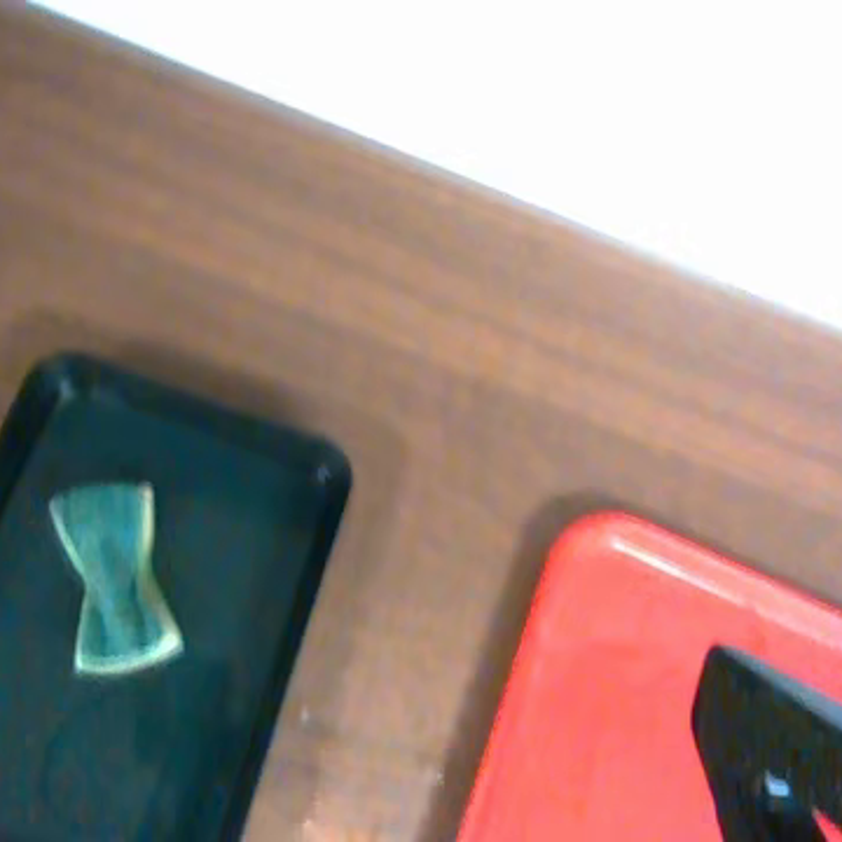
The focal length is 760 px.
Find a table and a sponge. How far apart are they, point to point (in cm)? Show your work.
Table: at (326, 794), depth ~ 40.3 cm
Sponge: at (115, 613), depth ~ 38.6 cm
Offset across the image ~ 14.7 cm
Depth offset = 40.3 - 38.6 = 1.7 cm
Total distance = sqrt(offset across the image**2 + depth offset**2) = sqrt(14.7**2 + 1.7**2) = 14.8 cm
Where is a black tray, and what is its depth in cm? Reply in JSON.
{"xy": [232, 679], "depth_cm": 41.3}
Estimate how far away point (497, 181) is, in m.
0.541
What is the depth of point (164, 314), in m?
0.478
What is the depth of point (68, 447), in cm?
43.8
